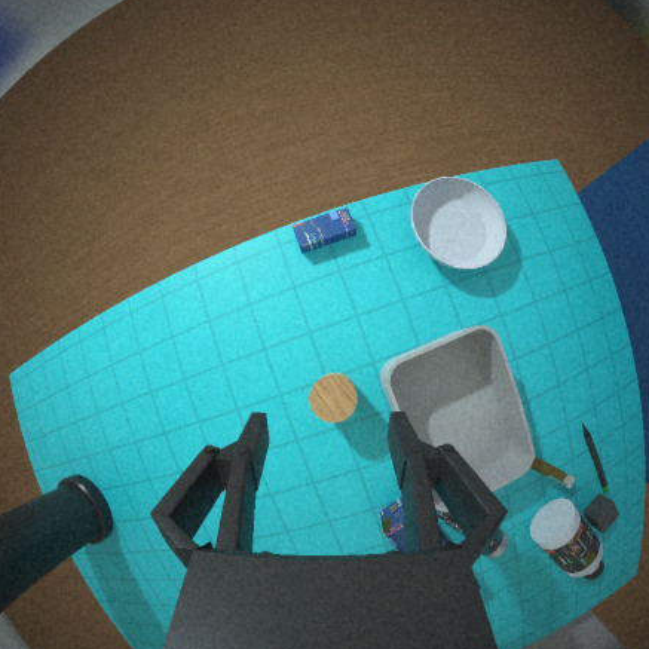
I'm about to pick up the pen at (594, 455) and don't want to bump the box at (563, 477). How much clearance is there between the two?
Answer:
roughly 36 millimetres
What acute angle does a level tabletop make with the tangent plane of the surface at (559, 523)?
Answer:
roughly 89°
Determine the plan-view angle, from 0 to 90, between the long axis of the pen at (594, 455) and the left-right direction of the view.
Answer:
roughly 56°
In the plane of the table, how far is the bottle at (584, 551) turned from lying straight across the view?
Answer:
roughly 45°
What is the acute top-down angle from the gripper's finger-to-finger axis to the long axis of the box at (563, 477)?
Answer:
roughly 29°
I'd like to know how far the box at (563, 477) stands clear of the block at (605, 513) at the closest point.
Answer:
roughly 63 millimetres
